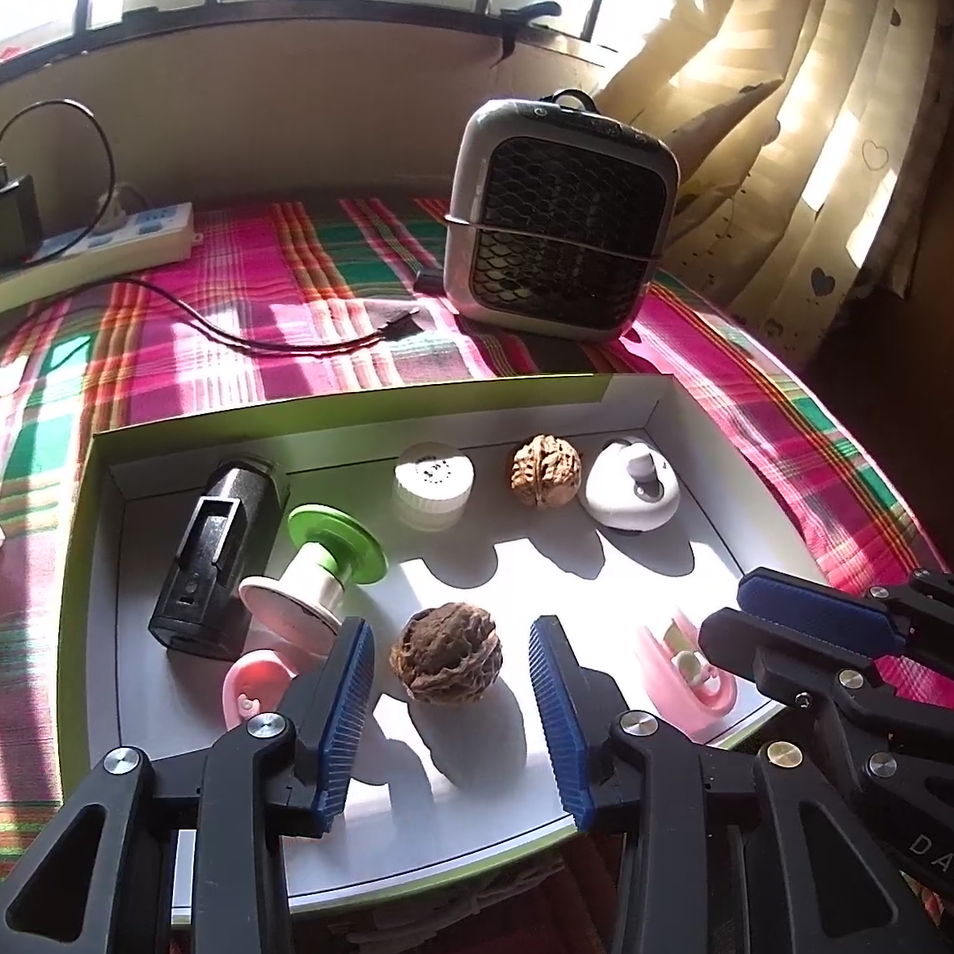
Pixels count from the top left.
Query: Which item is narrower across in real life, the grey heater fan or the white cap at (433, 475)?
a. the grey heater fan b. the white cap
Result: b.
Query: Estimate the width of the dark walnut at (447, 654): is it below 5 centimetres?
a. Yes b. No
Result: a.
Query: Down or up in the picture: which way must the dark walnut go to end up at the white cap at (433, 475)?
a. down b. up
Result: b.
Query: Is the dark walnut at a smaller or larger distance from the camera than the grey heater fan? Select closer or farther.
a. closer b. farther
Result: a.
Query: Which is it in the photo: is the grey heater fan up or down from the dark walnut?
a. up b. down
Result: a.
